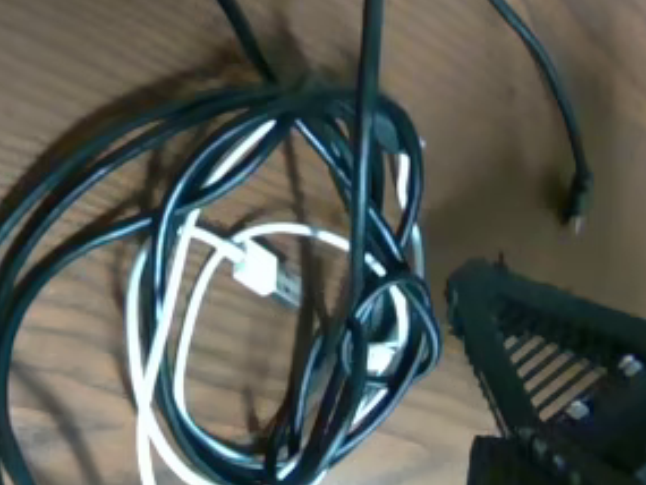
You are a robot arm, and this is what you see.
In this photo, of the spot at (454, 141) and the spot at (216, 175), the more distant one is the spot at (454, 141).
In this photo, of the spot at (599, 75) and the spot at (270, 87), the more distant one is the spot at (599, 75).
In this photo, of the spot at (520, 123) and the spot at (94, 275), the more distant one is the spot at (520, 123).
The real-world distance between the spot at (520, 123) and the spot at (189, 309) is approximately 17.9 cm.
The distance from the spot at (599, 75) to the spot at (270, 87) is 20.8 cm.
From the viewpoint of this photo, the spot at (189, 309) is 23.0 cm away.
